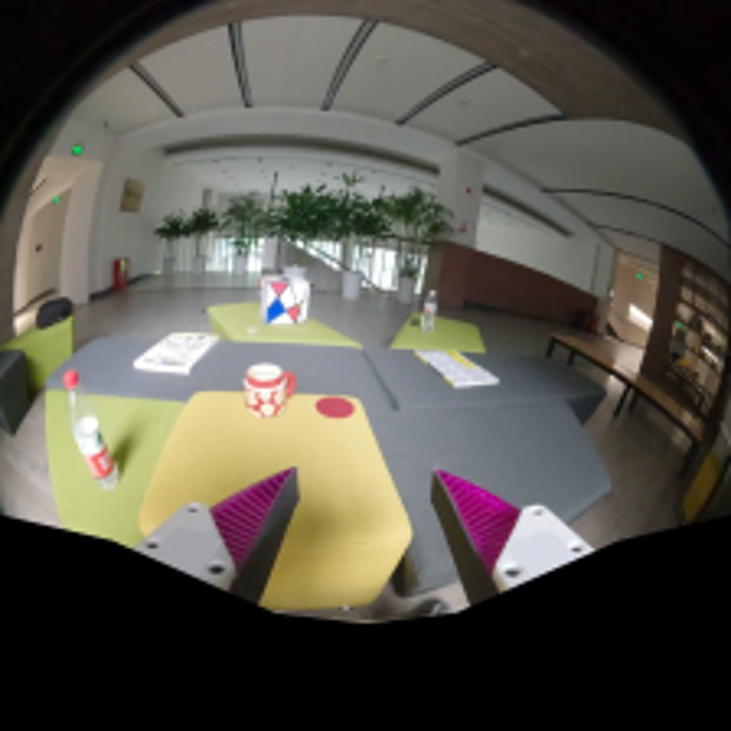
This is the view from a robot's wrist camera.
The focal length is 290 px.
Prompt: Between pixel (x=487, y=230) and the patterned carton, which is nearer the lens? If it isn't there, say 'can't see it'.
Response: The patterned carton

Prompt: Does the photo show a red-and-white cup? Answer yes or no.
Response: Yes

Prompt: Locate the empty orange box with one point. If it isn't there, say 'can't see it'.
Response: can't see it

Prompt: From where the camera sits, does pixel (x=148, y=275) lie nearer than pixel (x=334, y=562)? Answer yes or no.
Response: No

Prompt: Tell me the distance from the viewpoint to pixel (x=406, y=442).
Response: Roughly 0.65 m

